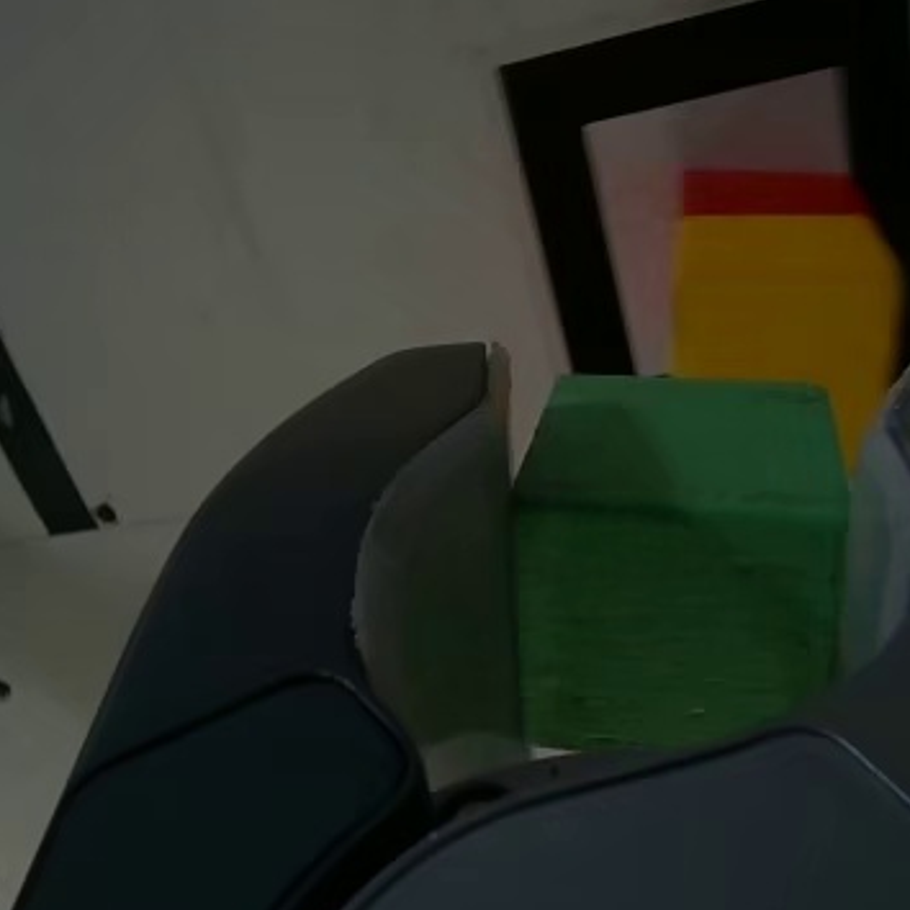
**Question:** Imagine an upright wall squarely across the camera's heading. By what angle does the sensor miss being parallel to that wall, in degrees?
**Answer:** roughly 59°

